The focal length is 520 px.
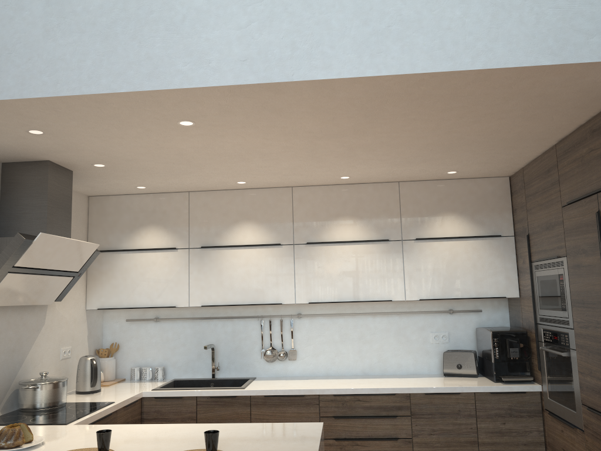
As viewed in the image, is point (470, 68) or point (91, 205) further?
point (91, 205)

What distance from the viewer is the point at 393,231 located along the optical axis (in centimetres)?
412

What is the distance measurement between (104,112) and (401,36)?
140 cm

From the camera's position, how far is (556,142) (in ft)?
10.5

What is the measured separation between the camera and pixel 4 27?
232 cm

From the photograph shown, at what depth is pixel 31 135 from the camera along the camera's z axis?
277cm

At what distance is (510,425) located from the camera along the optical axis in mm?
3610

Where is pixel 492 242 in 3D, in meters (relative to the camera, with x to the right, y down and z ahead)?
(1.49, 0.13, 4.04)

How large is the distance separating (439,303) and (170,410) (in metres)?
2.29

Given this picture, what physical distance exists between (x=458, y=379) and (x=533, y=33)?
272 centimetres

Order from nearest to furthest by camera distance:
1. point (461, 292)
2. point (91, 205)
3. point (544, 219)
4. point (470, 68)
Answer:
point (470, 68)
point (544, 219)
point (461, 292)
point (91, 205)

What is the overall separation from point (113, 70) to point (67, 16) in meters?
0.34

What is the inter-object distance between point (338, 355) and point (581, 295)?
2.01 meters

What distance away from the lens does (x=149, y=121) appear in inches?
102

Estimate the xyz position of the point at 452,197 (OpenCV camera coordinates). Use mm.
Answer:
(1205, -225, 4118)

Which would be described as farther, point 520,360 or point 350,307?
point 350,307

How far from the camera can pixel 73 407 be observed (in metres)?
3.31

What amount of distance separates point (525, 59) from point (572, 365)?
1944 millimetres

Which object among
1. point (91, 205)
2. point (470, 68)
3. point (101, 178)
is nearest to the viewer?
point (470, 68)

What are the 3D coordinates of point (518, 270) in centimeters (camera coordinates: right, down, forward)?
(167, 34, 399)

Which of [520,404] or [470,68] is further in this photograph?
[520,404]

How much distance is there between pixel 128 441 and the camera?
2.49m

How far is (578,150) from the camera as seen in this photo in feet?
9.51
